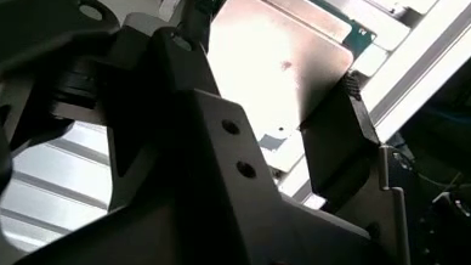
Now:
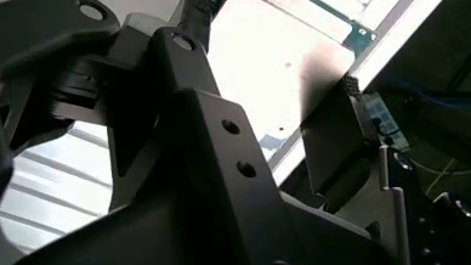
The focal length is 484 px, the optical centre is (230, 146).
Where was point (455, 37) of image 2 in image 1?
hidden
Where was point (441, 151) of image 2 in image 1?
[447, 164]
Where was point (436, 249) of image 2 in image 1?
on the gripper
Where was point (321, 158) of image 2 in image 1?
on the gripper
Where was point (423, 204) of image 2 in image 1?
on the gripper
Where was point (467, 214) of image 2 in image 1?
on the gripper
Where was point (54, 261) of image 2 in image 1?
on the gripper
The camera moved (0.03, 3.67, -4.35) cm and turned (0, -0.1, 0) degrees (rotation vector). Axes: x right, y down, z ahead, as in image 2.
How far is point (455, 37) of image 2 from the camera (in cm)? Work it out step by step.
Same point in image 1: hidden, so can't triangulate
Depth ~ 119.2 cm
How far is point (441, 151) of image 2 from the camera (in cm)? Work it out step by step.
Same point in image 1: (447, 164)
Lens distortion: small
With the camera's turn undone = (447, 164) rotated by (0, 0.1, 0) degrees = (448, 164)
Disparity in y = 164 - 151 = 13 px
Pixels from centre = 164 - 146 = 18 px
Depth = (focal length * move down - pixels from centre * move ahead) / disparity = (484 * 3.67 - 18 * (-4.35)) / 13 = (1776.28 - (-78.3)) / 13 = 1854.58 / 13 = 142.7 cm
